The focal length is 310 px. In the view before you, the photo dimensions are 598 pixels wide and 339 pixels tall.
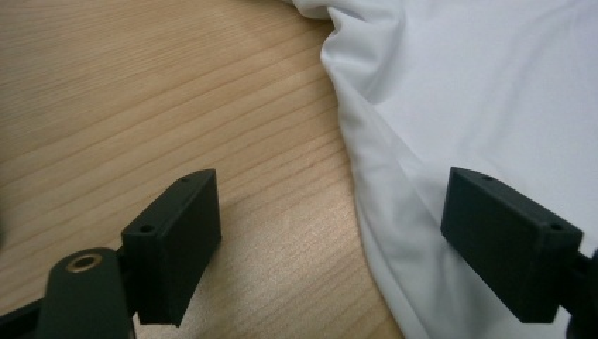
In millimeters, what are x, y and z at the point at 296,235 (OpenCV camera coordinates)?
(-1, 23, 107)

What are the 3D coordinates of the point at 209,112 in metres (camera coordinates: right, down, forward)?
(-0.038, -0.025, 0.131)

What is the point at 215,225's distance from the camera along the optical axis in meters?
0.09

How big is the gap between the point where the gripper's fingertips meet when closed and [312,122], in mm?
32

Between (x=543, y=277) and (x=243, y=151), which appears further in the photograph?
(x=243, y=151)

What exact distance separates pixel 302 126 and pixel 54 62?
0.12 meters

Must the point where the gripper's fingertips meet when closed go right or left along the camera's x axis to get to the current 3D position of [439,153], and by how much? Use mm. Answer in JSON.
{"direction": "right", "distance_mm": 40}

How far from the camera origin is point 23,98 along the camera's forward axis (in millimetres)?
134

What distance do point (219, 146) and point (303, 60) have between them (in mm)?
60

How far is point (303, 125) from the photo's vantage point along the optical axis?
5.06 inches

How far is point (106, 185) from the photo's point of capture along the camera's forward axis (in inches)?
4.50

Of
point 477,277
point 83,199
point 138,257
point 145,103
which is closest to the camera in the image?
point 138,257

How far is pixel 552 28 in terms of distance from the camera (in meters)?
0.16

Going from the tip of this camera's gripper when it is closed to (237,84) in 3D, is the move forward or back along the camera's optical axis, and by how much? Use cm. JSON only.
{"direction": "forward", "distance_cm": 2.5}

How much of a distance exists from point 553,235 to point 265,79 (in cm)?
11.7

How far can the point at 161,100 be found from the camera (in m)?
0.13

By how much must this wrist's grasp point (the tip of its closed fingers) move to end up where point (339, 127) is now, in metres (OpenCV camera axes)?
(0.007, -0.024, 0.011)

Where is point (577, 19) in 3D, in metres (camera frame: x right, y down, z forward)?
(0.150, -0.081, 0.165)

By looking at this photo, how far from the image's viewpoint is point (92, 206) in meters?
0.11

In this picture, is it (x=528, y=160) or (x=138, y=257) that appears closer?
(x=138, y=257)

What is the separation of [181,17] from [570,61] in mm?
198

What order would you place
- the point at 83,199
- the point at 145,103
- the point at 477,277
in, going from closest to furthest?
the point at 477,277 → the point at 83,199 → the point at 145,103

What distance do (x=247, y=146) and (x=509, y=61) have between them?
134mm

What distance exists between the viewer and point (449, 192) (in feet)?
0.29

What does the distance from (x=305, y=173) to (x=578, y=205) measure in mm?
105

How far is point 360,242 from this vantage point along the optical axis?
106mm

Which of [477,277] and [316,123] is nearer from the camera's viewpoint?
[477,277]
